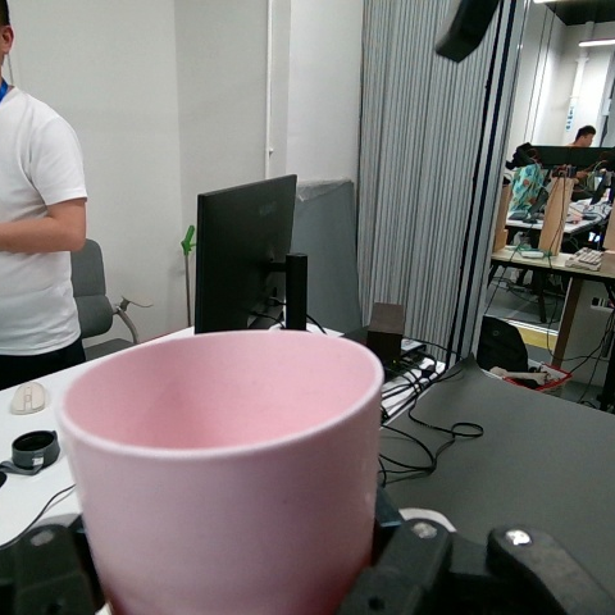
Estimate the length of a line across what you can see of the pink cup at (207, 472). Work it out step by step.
Real size ≈ 6.0 cm
Opposite edges: (73, 472), (376, 472)
Size in the image = 376 - 73 = 303 px
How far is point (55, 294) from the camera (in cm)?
120.9
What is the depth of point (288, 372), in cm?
14.3
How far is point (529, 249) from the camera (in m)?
2.623
